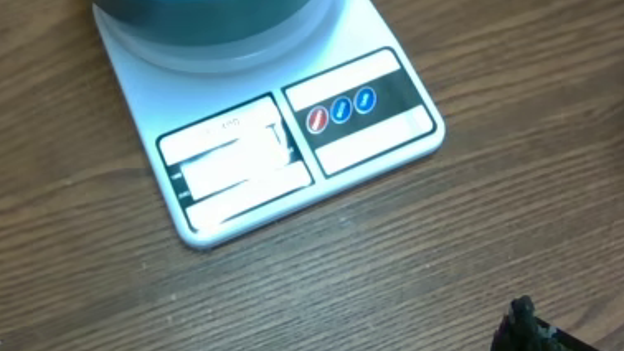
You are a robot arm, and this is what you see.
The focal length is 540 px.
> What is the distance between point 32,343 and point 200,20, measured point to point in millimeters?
I'd say 177 millimeters.
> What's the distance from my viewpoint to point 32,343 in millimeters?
Approximately 252 millimeters.
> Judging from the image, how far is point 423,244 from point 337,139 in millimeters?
They're about 70 millimeters apart.
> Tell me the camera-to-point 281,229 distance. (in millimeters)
Roughly 284 millimeters from the viewpoint.
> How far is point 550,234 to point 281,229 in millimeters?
About 139 millimeters, straight-line.
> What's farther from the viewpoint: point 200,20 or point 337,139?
I'd go with point 337,139.
